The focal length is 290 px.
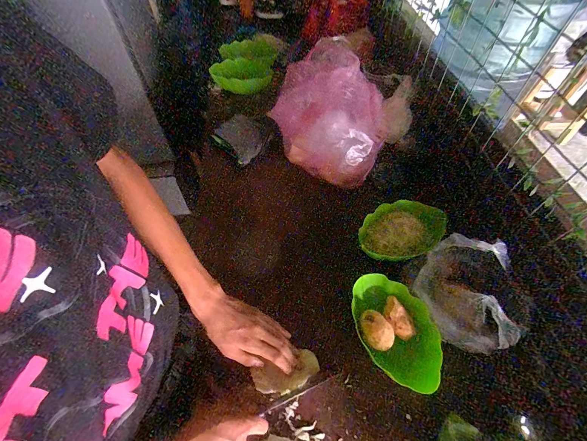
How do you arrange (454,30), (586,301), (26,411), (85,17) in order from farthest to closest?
(85,17) → (454,30) → (586,301) → (26,411)

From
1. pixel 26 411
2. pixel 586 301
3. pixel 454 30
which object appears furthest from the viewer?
pixel 454 30

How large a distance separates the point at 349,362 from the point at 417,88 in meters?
0.66

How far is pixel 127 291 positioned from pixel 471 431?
0.50 meters

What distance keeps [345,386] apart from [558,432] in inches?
11.10

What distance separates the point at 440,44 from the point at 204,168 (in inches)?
23.76

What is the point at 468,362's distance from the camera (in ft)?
1.50

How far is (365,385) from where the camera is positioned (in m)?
0.47

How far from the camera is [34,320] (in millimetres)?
190

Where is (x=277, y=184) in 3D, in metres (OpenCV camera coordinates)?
(-0.038, -0.086, 0.698)

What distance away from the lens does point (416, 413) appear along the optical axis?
1.450 feet

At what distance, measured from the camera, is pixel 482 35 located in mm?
529

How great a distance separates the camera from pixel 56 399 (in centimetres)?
22.0

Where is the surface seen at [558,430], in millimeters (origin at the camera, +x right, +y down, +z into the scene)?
(356, 282, 390)

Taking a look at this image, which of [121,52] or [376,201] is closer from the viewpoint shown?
[376,201]

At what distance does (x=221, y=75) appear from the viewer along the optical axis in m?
0.90

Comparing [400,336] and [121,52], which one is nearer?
[400,336]

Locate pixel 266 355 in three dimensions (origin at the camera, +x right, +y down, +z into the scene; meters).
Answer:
(-0.040, 0.202, 0.437)

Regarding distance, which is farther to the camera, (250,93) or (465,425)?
(250,93)

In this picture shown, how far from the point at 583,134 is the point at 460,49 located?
32.8 cm

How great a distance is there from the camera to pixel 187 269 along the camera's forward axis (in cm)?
44.8

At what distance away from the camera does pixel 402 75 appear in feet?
2.50

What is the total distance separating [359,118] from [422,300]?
36.9cm
